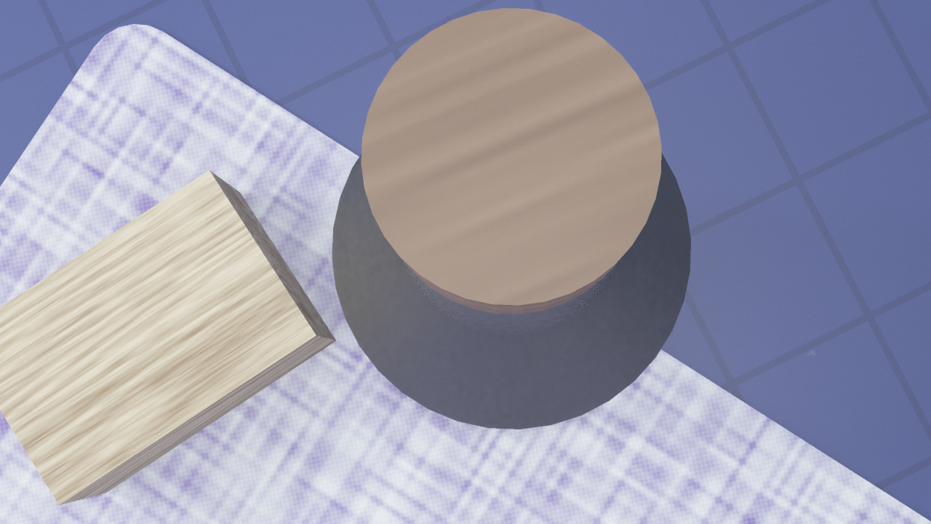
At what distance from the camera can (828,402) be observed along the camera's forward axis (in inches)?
14.32

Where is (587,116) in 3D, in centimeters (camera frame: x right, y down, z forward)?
(1.2, -1.4, 13.8)

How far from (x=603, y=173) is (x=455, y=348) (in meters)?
0.067

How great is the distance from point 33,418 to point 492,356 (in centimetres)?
17.2

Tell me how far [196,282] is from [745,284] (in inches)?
5.67

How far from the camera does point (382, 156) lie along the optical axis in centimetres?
13.8

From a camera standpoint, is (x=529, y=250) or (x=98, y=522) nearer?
(x=529, y=250)

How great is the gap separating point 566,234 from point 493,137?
0.012 m

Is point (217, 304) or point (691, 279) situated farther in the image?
point (691, 279)

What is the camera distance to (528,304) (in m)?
0.137

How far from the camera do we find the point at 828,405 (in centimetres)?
36.4

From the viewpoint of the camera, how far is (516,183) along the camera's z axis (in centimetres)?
13.7

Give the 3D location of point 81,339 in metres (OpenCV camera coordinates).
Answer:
(-0.092, 0.019, 0.331)

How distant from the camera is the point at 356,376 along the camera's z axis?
1.204ft

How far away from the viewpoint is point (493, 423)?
0.225 metres

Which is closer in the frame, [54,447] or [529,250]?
[529,250]

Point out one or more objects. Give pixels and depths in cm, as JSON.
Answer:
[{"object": "block", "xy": [150, 339], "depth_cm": 33.1}]

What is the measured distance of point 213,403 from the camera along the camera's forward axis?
0.330 m
